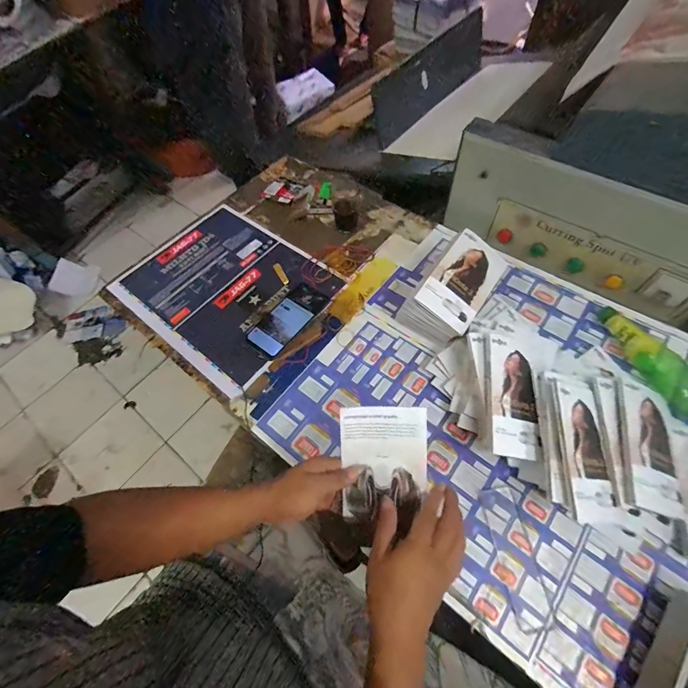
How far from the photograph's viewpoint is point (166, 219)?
79.38 inches

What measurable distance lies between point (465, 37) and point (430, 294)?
1.135 metres

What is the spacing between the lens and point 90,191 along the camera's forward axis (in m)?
1.823

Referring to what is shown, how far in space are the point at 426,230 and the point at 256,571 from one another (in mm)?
718

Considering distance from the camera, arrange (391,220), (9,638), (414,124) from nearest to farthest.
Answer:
(9,638) < (391,220) < (414,124)

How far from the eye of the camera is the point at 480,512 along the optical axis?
0.493m

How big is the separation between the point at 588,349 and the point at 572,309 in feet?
0.298

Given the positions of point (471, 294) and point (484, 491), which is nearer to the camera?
point (484, 491)

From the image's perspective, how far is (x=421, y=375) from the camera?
60.2cm

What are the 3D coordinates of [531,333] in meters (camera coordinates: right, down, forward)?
(0.316, -0.018, 0.578)

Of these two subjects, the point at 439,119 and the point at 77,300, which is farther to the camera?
the point at 77,300

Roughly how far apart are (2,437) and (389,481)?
1.829 metres

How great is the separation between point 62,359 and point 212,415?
82.0 cm

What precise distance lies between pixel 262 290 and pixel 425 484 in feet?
1.631

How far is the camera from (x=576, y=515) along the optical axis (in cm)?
41.9

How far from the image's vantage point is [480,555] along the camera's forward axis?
469 mm

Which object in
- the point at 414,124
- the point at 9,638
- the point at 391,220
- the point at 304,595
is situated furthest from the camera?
the point at 414,124

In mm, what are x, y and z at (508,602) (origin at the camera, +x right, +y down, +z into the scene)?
(213, 335, 443)

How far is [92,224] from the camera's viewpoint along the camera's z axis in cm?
185.1

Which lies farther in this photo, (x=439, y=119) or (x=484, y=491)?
(x=439, y=119)

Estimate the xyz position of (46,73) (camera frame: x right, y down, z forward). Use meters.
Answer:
(-1.198, -1.090, 1.376)

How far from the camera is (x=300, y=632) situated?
0.403 metres

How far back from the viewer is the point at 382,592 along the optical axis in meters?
0.341
